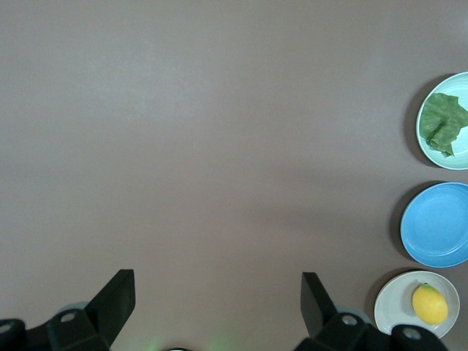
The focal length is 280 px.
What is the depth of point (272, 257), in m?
0.655
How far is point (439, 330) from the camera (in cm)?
67.9
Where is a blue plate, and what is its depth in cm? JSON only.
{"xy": [434, 221], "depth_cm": 63.2}
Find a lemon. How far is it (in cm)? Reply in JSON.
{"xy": [429, 303], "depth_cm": 62.3}
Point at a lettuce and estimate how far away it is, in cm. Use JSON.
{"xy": [442, 121], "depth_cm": 57.5}
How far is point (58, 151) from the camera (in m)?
0.607
